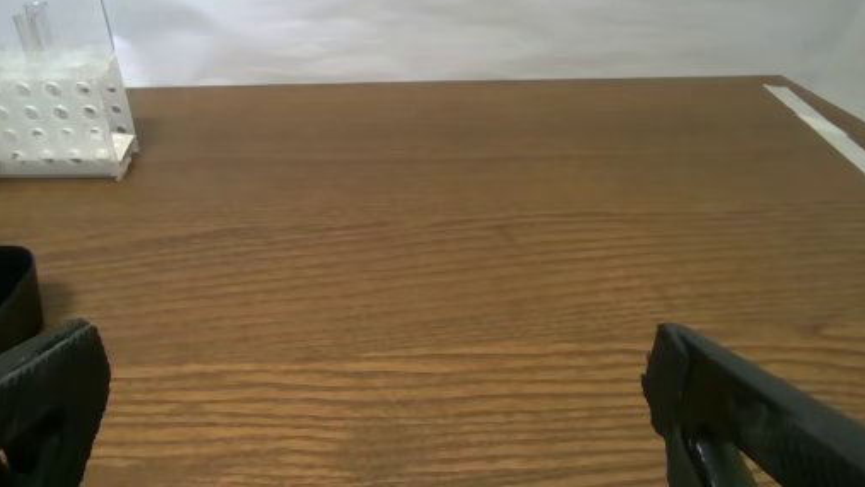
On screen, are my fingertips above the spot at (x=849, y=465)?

yes

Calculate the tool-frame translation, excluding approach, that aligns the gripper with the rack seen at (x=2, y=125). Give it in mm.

296 left and 90 down

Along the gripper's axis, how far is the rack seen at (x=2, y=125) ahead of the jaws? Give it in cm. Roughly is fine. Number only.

32

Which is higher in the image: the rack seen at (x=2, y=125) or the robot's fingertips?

the rack seen at (x=2, y=125)

